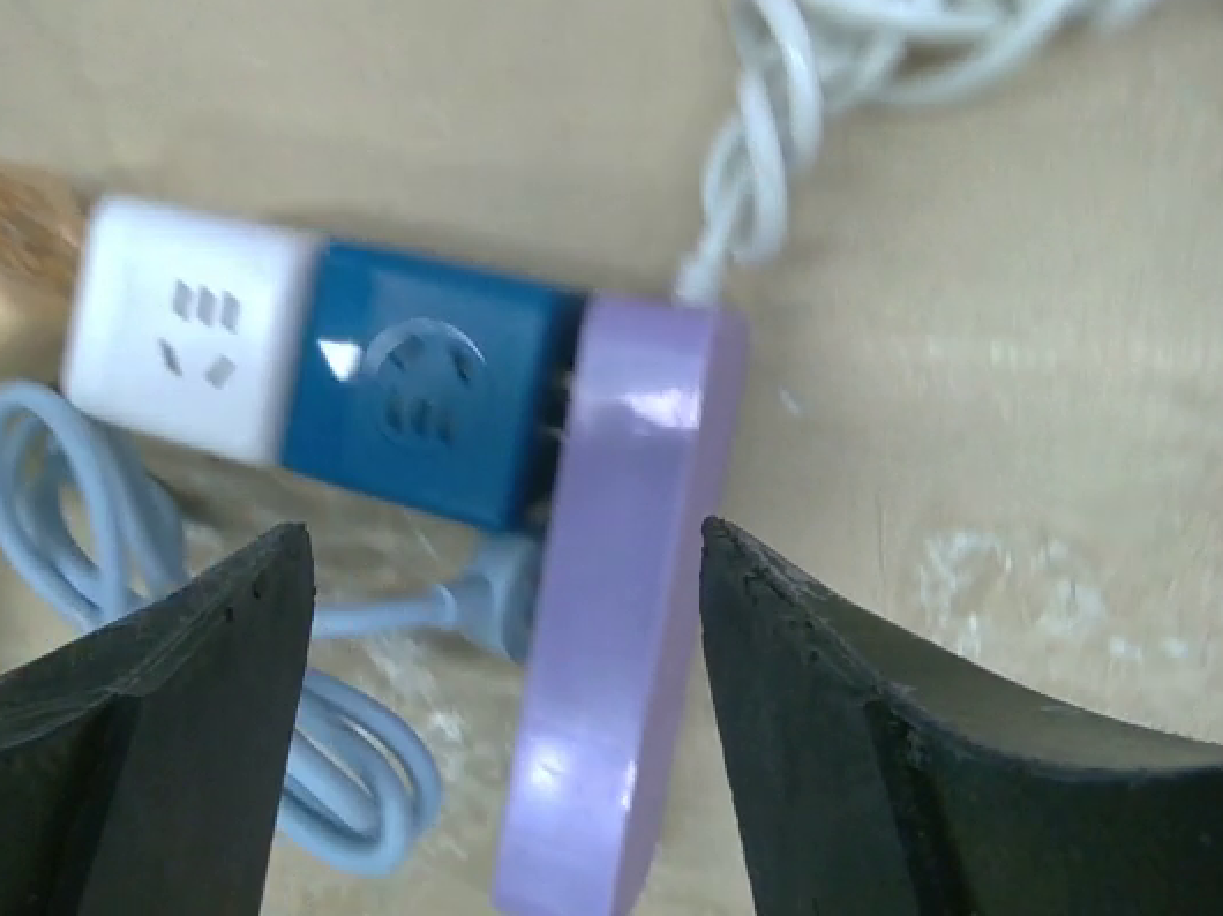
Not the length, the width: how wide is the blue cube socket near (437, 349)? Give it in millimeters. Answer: 62
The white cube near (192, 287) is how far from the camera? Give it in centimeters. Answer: 23.8
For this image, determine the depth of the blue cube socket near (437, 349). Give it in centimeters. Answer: 23.2
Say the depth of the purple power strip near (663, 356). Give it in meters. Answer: 0.226
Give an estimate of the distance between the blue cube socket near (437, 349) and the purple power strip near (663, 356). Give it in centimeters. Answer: 5.2
